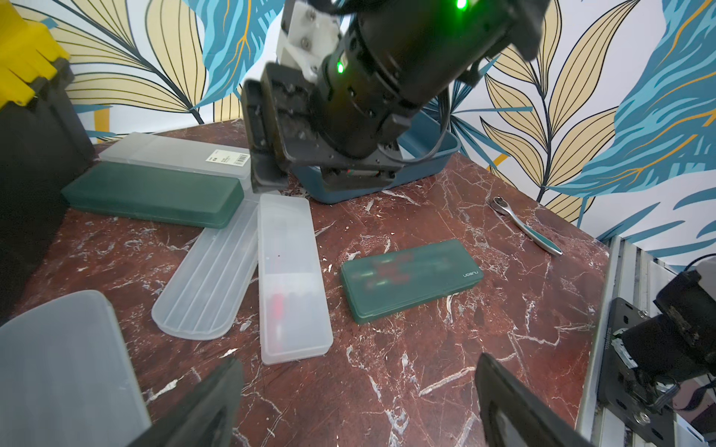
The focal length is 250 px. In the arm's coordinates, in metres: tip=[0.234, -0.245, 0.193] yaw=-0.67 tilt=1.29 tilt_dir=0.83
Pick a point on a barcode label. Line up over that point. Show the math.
Barcode label: pixel (225, 157)
Spot straight below the gripper: (309, 444)
Error right in the image ≈ -0.176 m
Error up in the image ≈ 0.309 m
Image right, in the arm's axes = (cos(yaw), sin(yaw)) = (cos(-0.67), sin(-0.67)) = (0.784, -0.621)
Image up, in the arm's axes = (-sin(yaw), cos(yaw)) = (0.621, 0.784)
Move = error right * image right + error up * image up = -0.176 * (0.784, -0.621) + 0.309 * (0.621, 0.784) = (0.054, 0.352) m
New position = tip + move = (0.234, -0.245) + (0.054, 0.352) = (0.288, 0.107) m
Distance to move = sqrt(0.054^2 + 0.352^2) = 0.356 m
Lined up before moving (within 0.02 m)? 0.356 >= 0.02, so no
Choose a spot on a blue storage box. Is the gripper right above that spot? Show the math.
Blue storage box: pixel (414, 173)
Spot straight below the gripper: (309, 444)
Error right in the image ≈ 0.148 m
Error up in the image ≈ 0.386 m
Image right, in the arm's axes = (cos(yaw), sin(yaw)) = (cos(-0.67), sin(-0.67)) = (0.784, -0.621)
Image up, in the arm's axes = (-sin(yaw), cos(yaw)) = (0.621, 0.784)
Move = error right * image right + error up * image up = 0.148 * (0.784, -0.621) + 0.386 * (0.621, 0.784) = (0.356, 0.211) m
New position = tip + move = (0.234, -0.245) + (0.356, 0.211) = (0.590, -0.034) m
Distance to move = sqrt(0.356^2 + 0.211^2) = 0.414 m
Lined up (within 0.02 m)? 0.414 >= 0.02, so no
